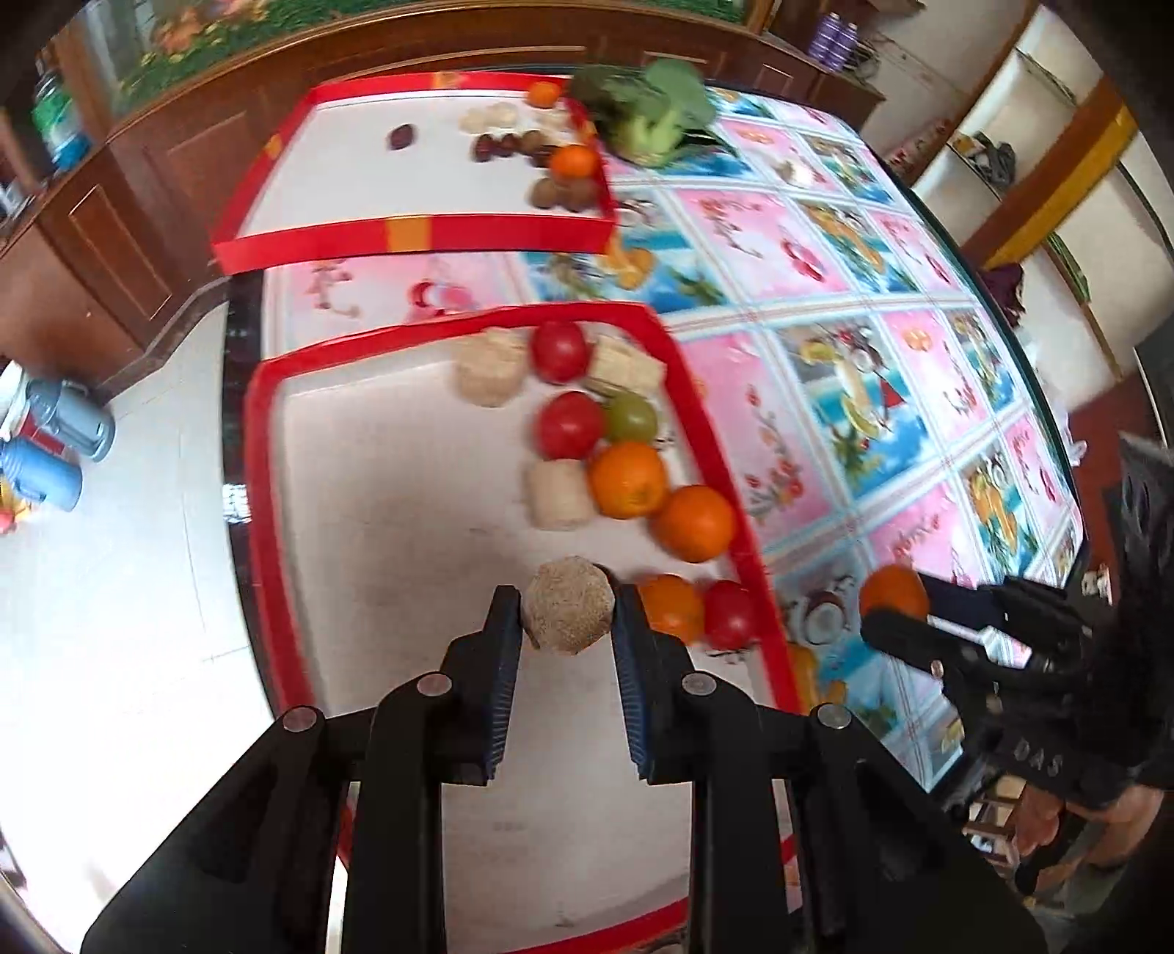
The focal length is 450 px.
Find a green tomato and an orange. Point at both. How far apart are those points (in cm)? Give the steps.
Green tomato: pixel (629, 415), depth ~ 20.6 cm
Orange: pixel (625, 475), depth ~ 18.6 cm
Gap in the image plane ~ 2.8 cm
Depth gap = 20.6 - 18.6 = 2.0 cm
Total distance = sqrt(gap in the image plane**2 + depth gap**2) = sqrt(2.8**2 + 2.0**2) = 3.4 cm
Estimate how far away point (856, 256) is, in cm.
33.1
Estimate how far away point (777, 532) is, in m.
0.228
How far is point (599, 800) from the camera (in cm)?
16.5
